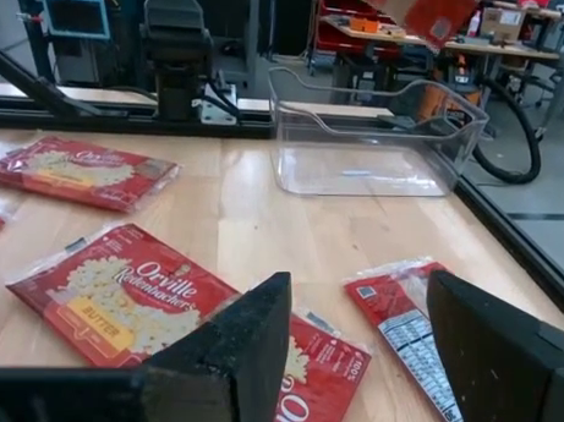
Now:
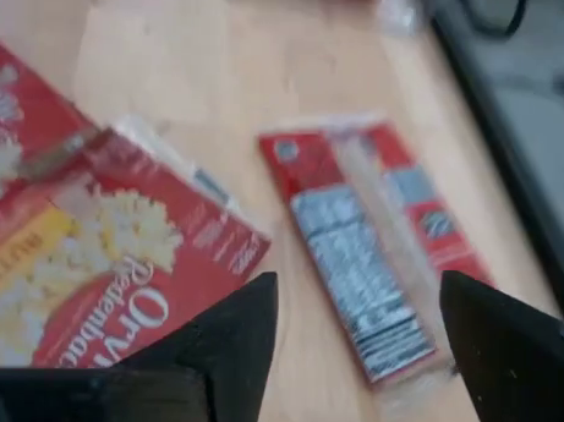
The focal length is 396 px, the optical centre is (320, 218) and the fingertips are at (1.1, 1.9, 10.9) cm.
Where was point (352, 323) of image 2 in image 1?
[448, 413]
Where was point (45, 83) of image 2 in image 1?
[206, 271]
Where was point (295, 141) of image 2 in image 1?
[371, 285]
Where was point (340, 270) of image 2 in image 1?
[428, 372]
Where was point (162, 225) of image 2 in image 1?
[293, 350]
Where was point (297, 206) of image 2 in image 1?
[384, 329]
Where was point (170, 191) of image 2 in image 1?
[295, 327]
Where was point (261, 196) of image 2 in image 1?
[355, 325]
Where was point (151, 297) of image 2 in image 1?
[295, 401]
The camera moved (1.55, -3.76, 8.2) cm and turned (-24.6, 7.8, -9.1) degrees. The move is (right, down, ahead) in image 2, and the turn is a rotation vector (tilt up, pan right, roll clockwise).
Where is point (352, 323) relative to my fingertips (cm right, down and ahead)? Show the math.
Match in image 1: (448, 413)
Lens distortion: small
Without the rotation = (448, 413) rotated by (24.6, -7.8, 9.1) degrees = (364, 238)
Parallax in y = 238 - 323 = -85 px
Pixels from centre = 238 - 218 = 20 px
Depth = (focal length * move down - pixels from centre * move ahead) / parallax = (396 * (-3.76) - 20 * 8.2) / (-85) = (-1488.96 - 164) / (-85) = -1652.96 / (-85) = 19.4 cm
Right of the camera = (x - centre x) * depth / focal length = (352 - 320) * 19.4 / 396 = 1.6 cm
Down from the camera = (y - centre y) * depth / focal length = (323 - 218) * 19.4 / 396 = 5.1 cm
From the fingertips = (right, down, depth) - fingertips = (1.6, 5.1, 19.4) - (1.1, 1.9, 10.9) = (0.5, 3.2, 8.5) cm
Between the fingers? no
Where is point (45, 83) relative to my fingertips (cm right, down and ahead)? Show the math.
Match in image 1: (206, 271)
Lens distortion: small
Without the rotation = (206, 271) rotated by (24.6, -7.8, 9.1) degrees = (144, 70)
Parallax in x = 144 - 45 = 99 px
Pixels from centre = 144 - 320 = -176 px
Depth = (focal length * move right - pixels from centre * move ahead) / parallax = (396 * 1.55 - (-176) * 8.2) / 99 = (613.8 - (-1443.2)) / 99 = 2057 / 99 = 20.8 cm
Right of the camera = (x - centre x) * depth / focal length = (45 - 320) * 20.8 / 396 = -14.4 cm
Down from the camera = (y - centre y) * depth / focal length = (83 - 218) * 20.8 / 396 = -7.1 cm
From the fingertips = (right, down, depth) - fingertips = (-14.4, -7.1, 20.8) - (1.1, 1.9, 10.9) = (-15.5, -9.0, 9.9) cm
Between the fingers? no
